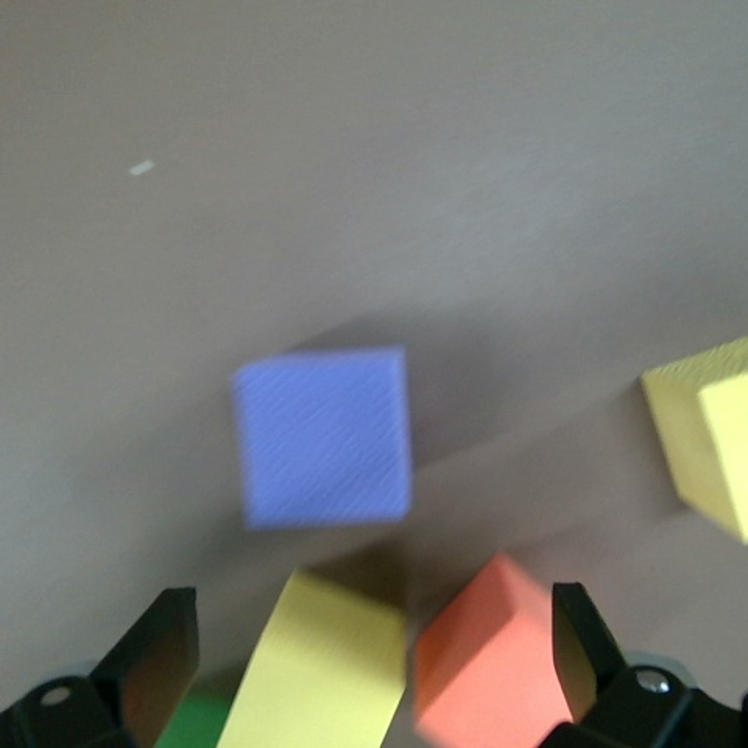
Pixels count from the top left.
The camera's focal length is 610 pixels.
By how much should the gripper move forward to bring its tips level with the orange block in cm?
6.6 centimeters
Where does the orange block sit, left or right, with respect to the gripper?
right
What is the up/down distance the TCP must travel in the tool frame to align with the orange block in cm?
down 7.4 centimeters
